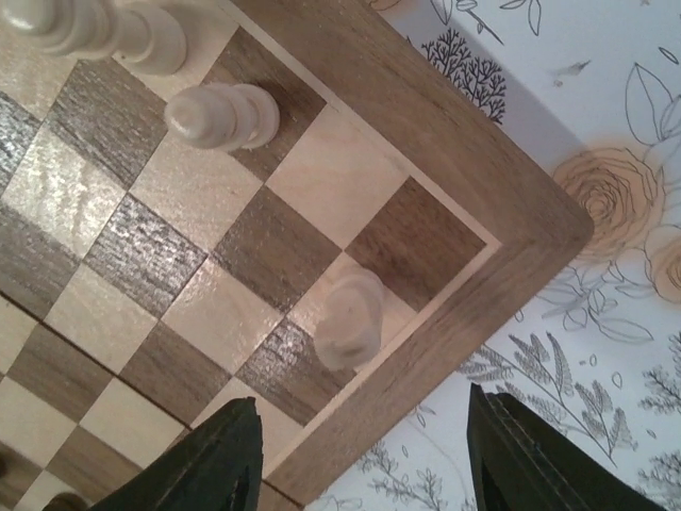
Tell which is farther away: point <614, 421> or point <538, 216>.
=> point <614, 421>
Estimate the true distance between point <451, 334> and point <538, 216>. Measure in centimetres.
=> 4.5
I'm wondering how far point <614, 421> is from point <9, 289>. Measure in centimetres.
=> 22.6
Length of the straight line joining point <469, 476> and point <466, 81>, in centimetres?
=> 15.6
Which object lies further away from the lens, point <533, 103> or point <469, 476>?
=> point <469, 476>
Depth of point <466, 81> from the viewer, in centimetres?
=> 14.3
